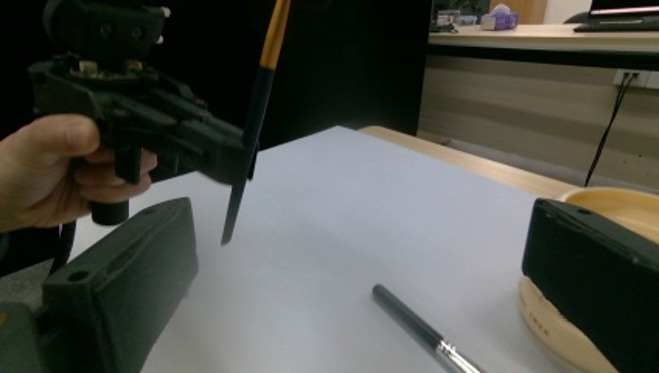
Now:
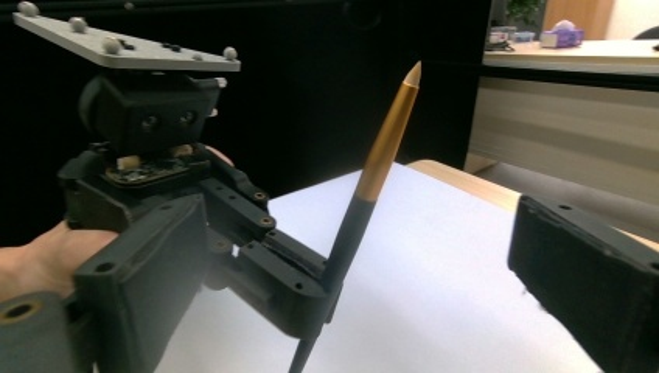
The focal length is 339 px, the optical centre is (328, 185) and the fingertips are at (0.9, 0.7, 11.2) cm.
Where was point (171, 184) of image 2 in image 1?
[126, 87]
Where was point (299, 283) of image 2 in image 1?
[224, 140]
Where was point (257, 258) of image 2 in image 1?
[193, 126]
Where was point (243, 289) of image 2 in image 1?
[183, 150]
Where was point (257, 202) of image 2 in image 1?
[198, 105]
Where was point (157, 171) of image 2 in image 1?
[113, 75]
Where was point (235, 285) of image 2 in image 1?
[178, 148]
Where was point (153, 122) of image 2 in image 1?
[108, 30]
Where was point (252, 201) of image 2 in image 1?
[194, 104]
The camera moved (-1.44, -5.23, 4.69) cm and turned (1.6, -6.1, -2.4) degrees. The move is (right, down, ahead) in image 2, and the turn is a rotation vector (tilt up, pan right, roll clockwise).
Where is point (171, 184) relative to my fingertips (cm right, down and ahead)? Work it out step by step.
In image 1: (126, 87)
Lens distortion: small
With the camera's turn undone = (126, 87) rotated by (-1.6, 6.1, 2.4) degrees = (177, 95)
Disparity in y = 95 - 184 = -89 px
Pixels from centre = 95 - 185 = -90 px
Depth = (focal length * move down - pixels from centre * move ahead) / disparity = (339 * (-5.23) - (-90) * 4.69) / (-89) = (-1772.97 - (-422.1)) / (-89) = -1350.87 / (-89) = 15.2 cm
Right of the camera = (x - centre x) * depth / focal length = (171 - 328) * 15.2 / 339 = -7.0 cm
Down from the camera = (y - centre y) * depth / focal length = (184 - 185) * 15.2 / 339 = 0.0 cm
From the fingertips = (right, down, depth) - fingertips = (-7.0, 0.0, 15.2) - (0.9, 0.7, 11.2) = (-7.9, -0.7, 4.0) cm
Is that point where the fingertips would close? no
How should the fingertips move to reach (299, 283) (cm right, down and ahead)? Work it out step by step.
In image 1: (224, 140)
Lens distortion: small
With the camera's turn undone = (224, 140) rotated by (-1.6, 6.1, 2.4) degrees = (264, 147)
Disparity in y = 147 - 283 = -136 px
Pixels from centre = 147 - 185 = -38 px
Depth = (focal length * move down - pixels from centre * move ahead) / disparity = (339 * (-5.23) - (-38) * 4.69) / (-136) = (-1772.97 - (-178.22)) / (-136) = -1594.75 / (-136) = 11.7 cm
Right of the camera = (x - centre x) * depth / focal length = (299 - 328) * 11.7 / 339 = -1.0 cm
Down from the camera = (y - centre y) * depth / focal length = (283 - 185) * 11.7 / 339 = 3.4 cm
From the fingertips = (right, down, depth) - fingertips = (-1.0, 3.4, 11.7) - (0.9, 0.7, 11.2) = (-1.9, 2.7, 0.5) cm
Is that point where the fingertips would close? no
